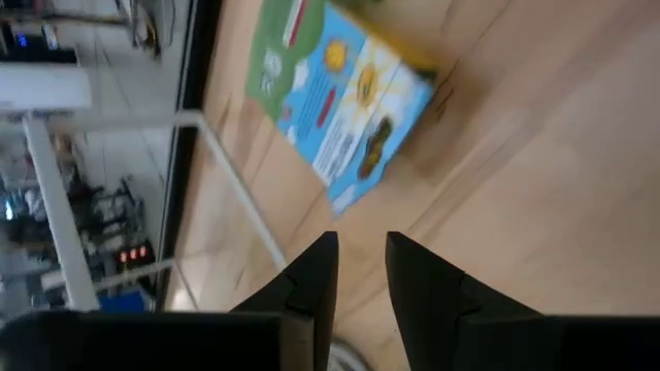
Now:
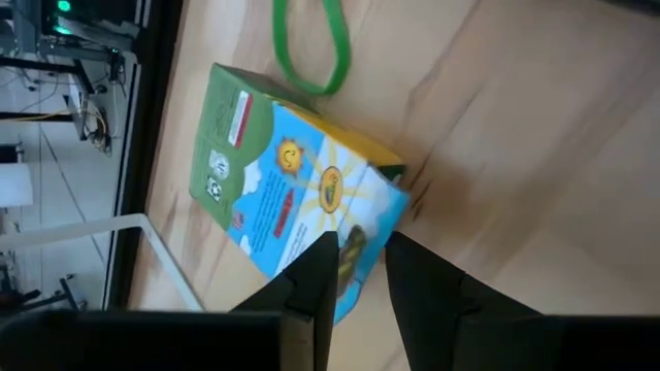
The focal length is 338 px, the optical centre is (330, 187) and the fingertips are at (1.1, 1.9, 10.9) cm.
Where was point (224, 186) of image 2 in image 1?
[276, 82]
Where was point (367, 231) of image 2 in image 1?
[391, 120]
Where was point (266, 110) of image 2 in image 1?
[318, 12]
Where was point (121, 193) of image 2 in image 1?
[182, 91]
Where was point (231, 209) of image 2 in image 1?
[281, 103]
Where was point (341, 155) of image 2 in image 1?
[379, 55]
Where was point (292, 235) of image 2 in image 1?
[331, 125]
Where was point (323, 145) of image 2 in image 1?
[364, 46]
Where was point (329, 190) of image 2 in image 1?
[366, 86]
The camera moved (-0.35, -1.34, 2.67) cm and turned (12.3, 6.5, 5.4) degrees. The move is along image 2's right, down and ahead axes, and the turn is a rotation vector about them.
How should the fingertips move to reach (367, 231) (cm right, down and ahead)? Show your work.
Same point in image 1: (391, 120)
Lens distortion: small
With the camera's turn undone = (391, 120) rotated by (-12.3, -6.5, -5.4) degrees = (348, 190)
Disparity in y = 190 - 231 = -41 px
Pixels from centre = 190 - 187 = 3 px
Depth = (focal length · move down - pixels from centre · move ahead) / disparity = (338 · (-1.34) - 3 · 2.67) / (-41) = (-452.92 - 8.01) / (-41) = -460.93 / (-41) = 11.2 cm
Right of the camera = (x - centre x) · depth / focal length = (367 - 330) · 11.2 / 338 = 1.2 cm
Down from the camera = (y - centre y) · depth / focal length = (231 - 187) · 11.2 / 338 = 1.5 cm
Offset = (right, down, depth) - fingertips = (1.2, 1.5, 11.2) - (1.1, 1.9, 10.9) = (0.1, -0.4, 0.3) cm
Between the fingers? yes
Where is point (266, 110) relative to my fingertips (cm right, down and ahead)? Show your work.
Same point in image 1: (318, 12)
Lens distortion: small, but there's too little parallax to triangulate reliably
Depth ≈ 13.5 cm
Right of the camera = (x - centre x) · depth / focal length = (266 - 330) · 13.5 / 338 = -2.6 cm
Down from the camera = (y - centre y) · depth / focal length = (110 - 187) · 13.5 / 338 = -3.1 cm
Offset = (right, down, depth) - fingertips = (-2.6, -3.1, 13.5) - (1.1, 1.9, 10.9) = (-3.7, -5.0, 2.6) cm
Between the fingers? no
